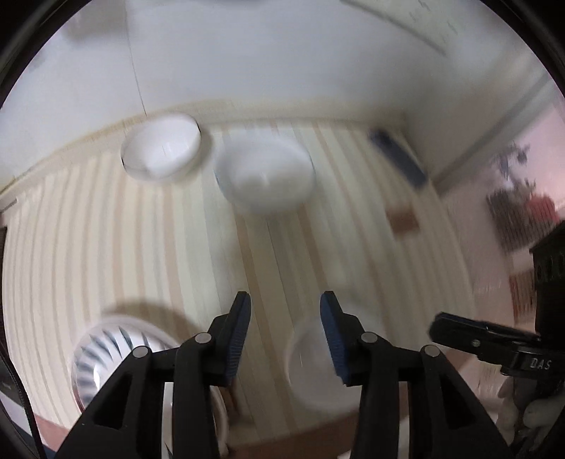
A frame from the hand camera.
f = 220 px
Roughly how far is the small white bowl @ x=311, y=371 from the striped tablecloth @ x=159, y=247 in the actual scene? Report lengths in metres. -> 0.24
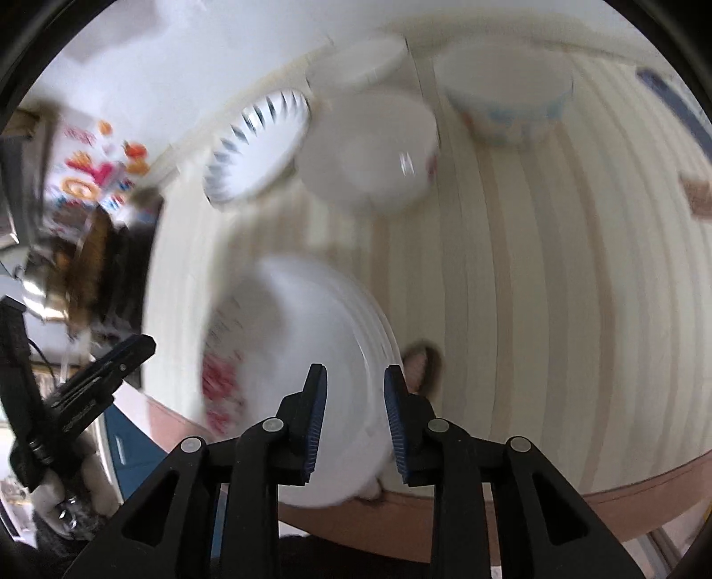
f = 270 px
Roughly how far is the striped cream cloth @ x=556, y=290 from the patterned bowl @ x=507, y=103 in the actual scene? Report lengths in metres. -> 0.13
